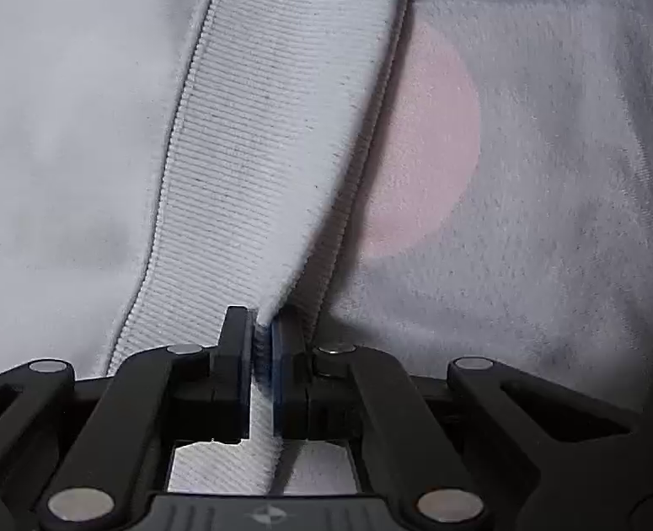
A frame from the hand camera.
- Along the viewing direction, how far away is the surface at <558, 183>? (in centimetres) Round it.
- Approx. 14 cm
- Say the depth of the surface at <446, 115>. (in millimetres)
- Approx. 153 mm
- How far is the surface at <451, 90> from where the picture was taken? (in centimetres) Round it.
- Approx. 15 cm
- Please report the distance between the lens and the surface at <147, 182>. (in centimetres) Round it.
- Approx. 17 cm
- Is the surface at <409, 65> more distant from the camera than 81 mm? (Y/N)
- Y
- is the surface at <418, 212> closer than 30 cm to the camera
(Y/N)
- Y
